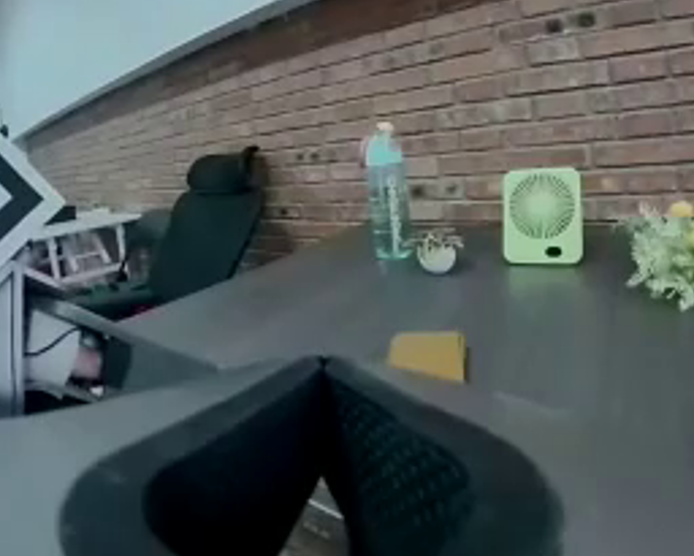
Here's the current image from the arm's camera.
- Quick sanity check: the point at (511, 231) more than 30 centimetres out from the camera? Write 1 for yes and 0 for no.
- 1
- Check whether the distance from the camera to the point at (435, 164) exceeds 60 centimetres. Write 1 for yes and 0 for no.
- 1
- Which of these is closer to the viewer: the point at (218, 1) or the point at (359, 329)?
- The point at (359, 329).
